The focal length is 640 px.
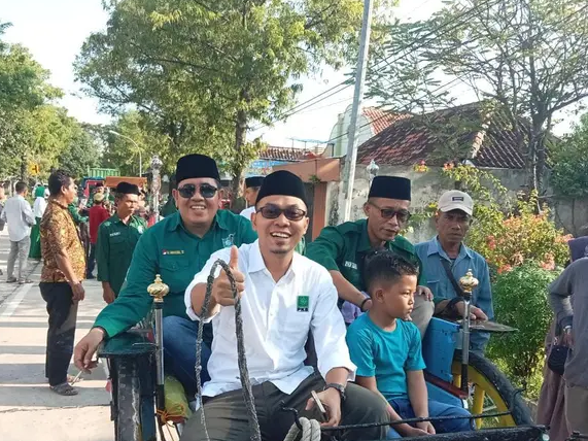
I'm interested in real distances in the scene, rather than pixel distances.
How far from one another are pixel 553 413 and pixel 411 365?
1618 millimetres

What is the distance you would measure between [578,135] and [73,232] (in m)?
16.3

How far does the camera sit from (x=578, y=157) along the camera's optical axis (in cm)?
1870

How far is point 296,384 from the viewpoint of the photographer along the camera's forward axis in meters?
2.85

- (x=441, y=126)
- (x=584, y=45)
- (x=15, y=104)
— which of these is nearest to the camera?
(x=584, y=45)

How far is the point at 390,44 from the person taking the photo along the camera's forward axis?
50.0 ft

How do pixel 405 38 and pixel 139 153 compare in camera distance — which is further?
pixel 139 153

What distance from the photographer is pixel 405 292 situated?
3000mm

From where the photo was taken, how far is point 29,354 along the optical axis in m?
6.79

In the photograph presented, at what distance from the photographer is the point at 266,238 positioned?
280cm

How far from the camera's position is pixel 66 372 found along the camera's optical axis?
18.6 feet

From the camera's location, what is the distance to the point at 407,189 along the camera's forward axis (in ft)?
12.0

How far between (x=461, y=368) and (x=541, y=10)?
12.8m

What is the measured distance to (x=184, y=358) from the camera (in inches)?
119

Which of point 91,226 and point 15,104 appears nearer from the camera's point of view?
point 91,226

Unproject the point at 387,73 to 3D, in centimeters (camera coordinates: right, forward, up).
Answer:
(228, 1562, 357)

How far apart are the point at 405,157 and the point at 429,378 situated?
17.6 m

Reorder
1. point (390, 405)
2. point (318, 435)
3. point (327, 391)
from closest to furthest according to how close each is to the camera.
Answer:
point (318, 435), point (327, 391), point (390, 405)

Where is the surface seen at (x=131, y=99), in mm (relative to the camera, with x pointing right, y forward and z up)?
(-6622, 25744, 4923)

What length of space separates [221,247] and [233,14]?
13338 millimetres

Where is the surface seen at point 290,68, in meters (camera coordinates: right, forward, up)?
(-0.08, 15.86, 3.77)

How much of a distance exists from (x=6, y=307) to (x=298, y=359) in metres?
7.53

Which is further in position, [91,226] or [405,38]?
[405,38]
